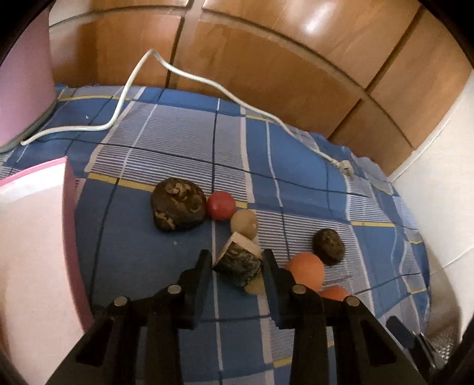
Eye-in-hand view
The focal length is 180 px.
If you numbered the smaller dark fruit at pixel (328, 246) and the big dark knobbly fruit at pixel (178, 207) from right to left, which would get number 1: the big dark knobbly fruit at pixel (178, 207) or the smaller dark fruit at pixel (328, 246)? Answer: the smaller dark fruit
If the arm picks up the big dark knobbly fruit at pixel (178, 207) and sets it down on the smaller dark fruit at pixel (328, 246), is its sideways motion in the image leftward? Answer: no
